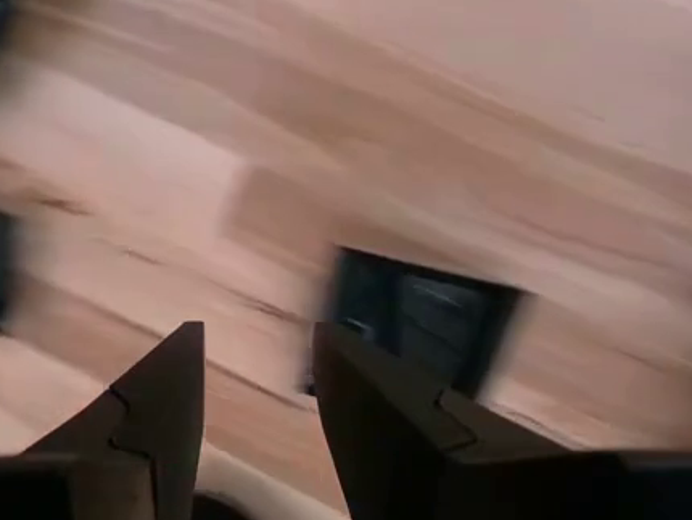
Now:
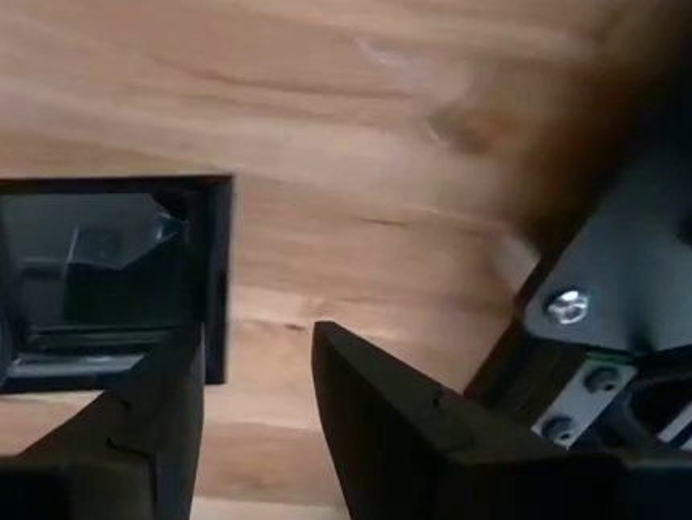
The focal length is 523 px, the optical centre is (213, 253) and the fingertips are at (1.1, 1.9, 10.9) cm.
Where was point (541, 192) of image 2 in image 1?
out of view
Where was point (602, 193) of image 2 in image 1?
out of view
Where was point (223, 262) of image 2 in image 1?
[489, 351]
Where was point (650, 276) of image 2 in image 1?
out of view
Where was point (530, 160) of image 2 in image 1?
out of view
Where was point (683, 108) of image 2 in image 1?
out of view
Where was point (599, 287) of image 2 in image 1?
out of view
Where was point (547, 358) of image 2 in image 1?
out of view
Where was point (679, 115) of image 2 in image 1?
out of view
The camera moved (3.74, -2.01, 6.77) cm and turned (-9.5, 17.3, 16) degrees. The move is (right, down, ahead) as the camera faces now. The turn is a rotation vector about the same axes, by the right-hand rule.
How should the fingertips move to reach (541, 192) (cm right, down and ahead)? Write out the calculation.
Same point in image 1: out of view, so can't triangulate
Depth: about 13.3 cm
Right of the camera = (x - centre x) * depth / focal length = (541 - 213) * 13.3 / 523 = 8.3 cm
Down from the camera = (y - centre y) * depth / focal length = (192 - 253) * 13.3 / 523 = -1.6 cm
From the fingertips = (right, down, depth) - fingertips = (8.3, -1.6, 13.3) - (1.1, 1.9, 10.9) = (7.2, -3.5, 2.4) cm
Between the fingers? no
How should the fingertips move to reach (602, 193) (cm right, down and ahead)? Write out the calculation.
Same point in image 1: out of view, so can't triangulate
Depth: about 11.5 cm
Right of the camera = (x - centre x) * depth / focal length = (602 - 213) * 11.5 / 523 = 8.6 cm
Down from the camera = (y - centre y) * depth / focal length = (193 - 253) * 11.5 / 523 = -1.3 cm
From the fingertips = (right, down, depth) - fingertips = (8.6, -1.3, 11.5) - (1.1, 1.9, 10.9) = (7.5, -3.2, 0.6) cm
Between the fingers? no
